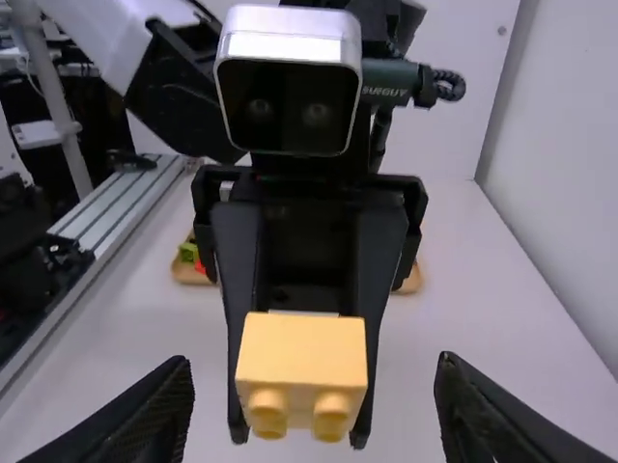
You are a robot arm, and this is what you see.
> Edge to edge, how wide is the block? Give it in mm. Answer in a sentence.
The width of the block is 32 millimetres.
> Estimate the distance between the camera and the block. Give it in mm. Answer in a sentence.
From the look of it, the block is 92 millimetres from the camera.
